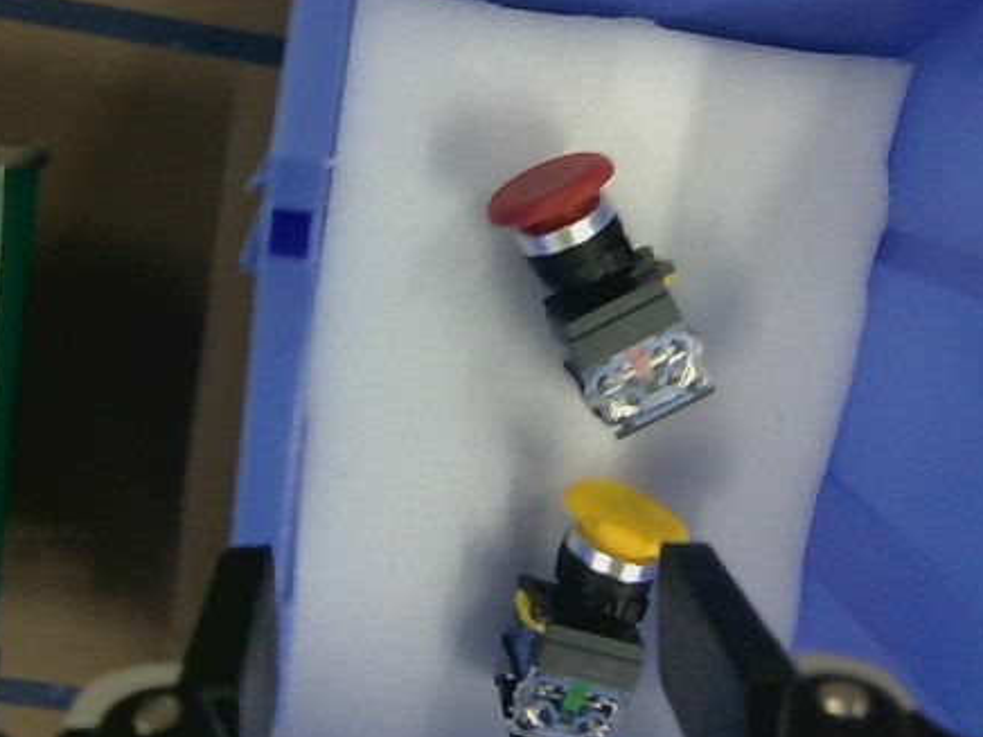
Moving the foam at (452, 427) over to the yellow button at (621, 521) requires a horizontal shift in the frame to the right.
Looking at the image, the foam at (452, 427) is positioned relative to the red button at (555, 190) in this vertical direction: down.
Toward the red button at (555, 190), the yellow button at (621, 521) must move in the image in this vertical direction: up.
